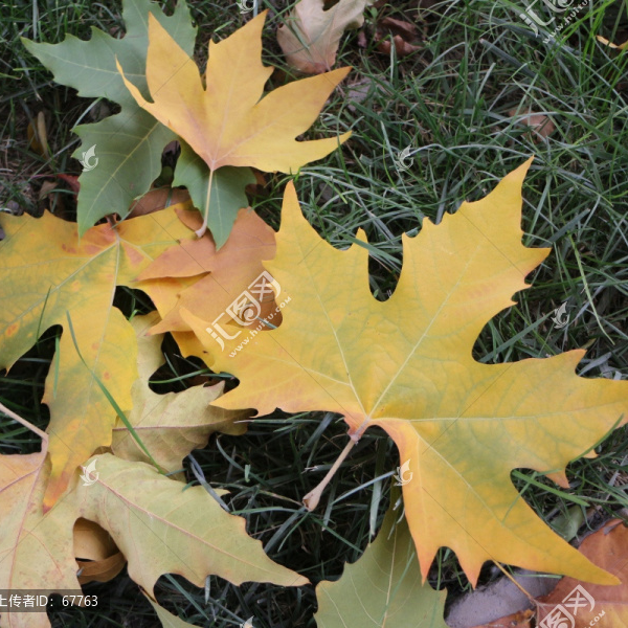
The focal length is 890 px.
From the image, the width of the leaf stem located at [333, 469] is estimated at 0.3 cm.
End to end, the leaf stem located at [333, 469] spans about 4.6 cm.
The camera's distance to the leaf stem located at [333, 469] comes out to 37.9 cm.
